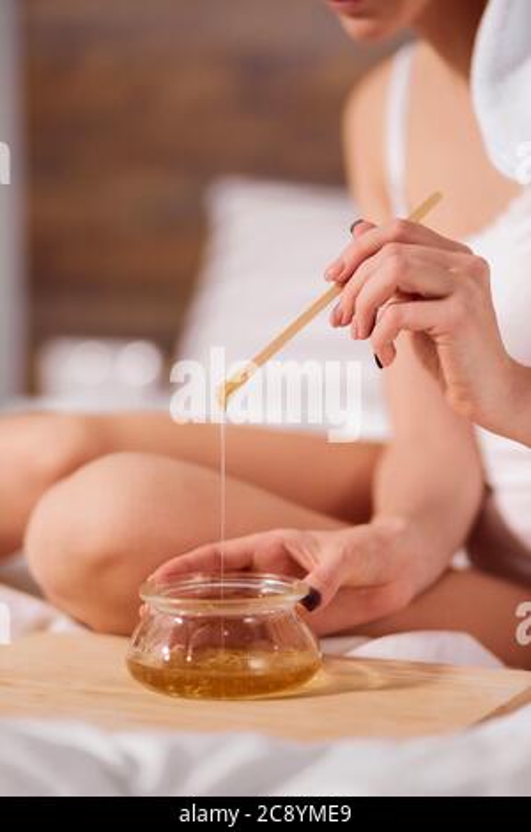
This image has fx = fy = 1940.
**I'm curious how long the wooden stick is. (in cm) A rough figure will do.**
17 centimetres

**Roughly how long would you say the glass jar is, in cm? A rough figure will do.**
9 centimetres

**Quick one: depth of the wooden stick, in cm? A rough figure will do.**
103 centimetres

